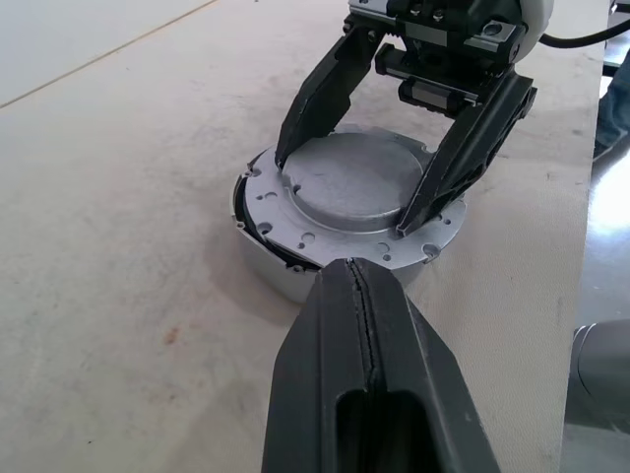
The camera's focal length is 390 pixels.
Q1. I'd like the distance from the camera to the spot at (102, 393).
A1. 5.9 inches

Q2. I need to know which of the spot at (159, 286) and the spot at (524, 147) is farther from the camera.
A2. The spot at (524, 147)

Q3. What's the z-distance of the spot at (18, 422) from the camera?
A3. 5.7 inches

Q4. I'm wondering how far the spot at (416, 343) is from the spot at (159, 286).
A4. 5.8 inches

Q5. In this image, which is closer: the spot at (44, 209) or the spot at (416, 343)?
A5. The spot at (416, 343)

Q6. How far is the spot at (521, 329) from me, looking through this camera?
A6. 6.3 inches

